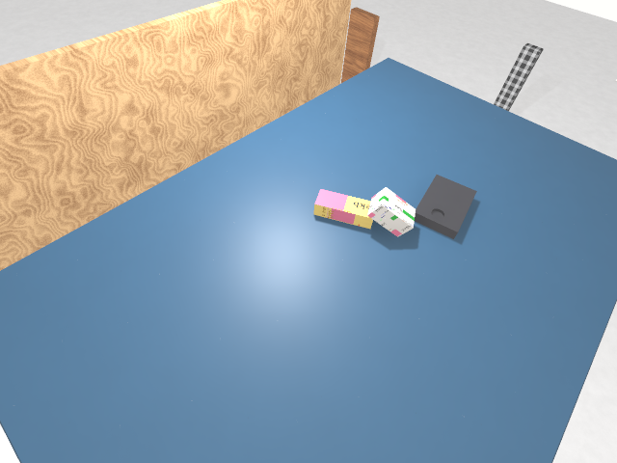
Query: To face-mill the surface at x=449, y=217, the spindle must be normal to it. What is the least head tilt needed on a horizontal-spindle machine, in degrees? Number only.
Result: 89
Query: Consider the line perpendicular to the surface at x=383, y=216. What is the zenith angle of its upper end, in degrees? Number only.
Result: 90
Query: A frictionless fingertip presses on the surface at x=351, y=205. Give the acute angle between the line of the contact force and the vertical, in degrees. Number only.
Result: 0
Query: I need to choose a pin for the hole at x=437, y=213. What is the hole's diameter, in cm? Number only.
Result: 2.5
